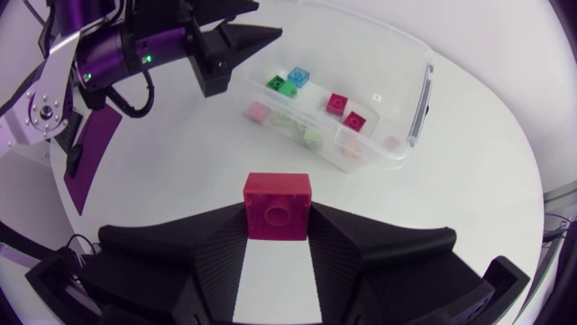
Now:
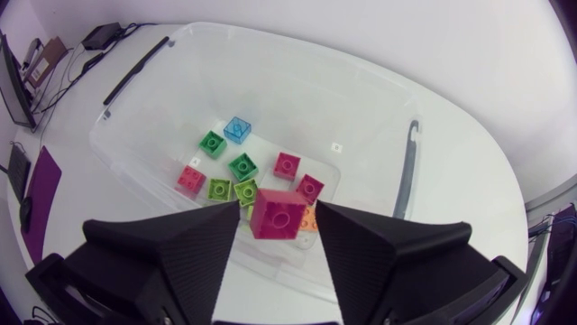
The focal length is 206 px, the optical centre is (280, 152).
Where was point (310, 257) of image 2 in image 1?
[351, 180]
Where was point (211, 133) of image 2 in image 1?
[277, 76]
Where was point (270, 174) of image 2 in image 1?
[323, 111]
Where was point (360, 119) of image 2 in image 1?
[392, 67]
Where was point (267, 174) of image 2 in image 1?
[321, 111]
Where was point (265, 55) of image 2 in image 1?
[326, 18]
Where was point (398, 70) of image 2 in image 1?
[431, 46]
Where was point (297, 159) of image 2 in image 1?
[345, 99]
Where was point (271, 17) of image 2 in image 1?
out of view
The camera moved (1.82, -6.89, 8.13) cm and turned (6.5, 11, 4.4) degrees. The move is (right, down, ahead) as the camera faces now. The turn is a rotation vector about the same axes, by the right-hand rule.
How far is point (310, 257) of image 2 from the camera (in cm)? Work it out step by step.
Match in image 1: (351, 180)
Lens distortion: too large to triangulate
Depth ≈ 25.8 cm
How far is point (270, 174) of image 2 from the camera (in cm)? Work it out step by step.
Match in image 1: (323, 111)
Lens distortion: small
With the camera's turn undone = (323, 111) rotated by (-6.5, -11, -4.4) degrees = (280, 134)
Parallax in y = 134 - 174 = -40 px
Pixels from centre = 134 - 152 = -18 px
Depth = (focal length × move down - pixels from centre × move ahead) / parallax = (206 × (-6.89) - (-18) × 8.13) / (-40) = (-1419.34 - (-146.34)) / (-40) = -1273 / (-40) = 31.8 cm
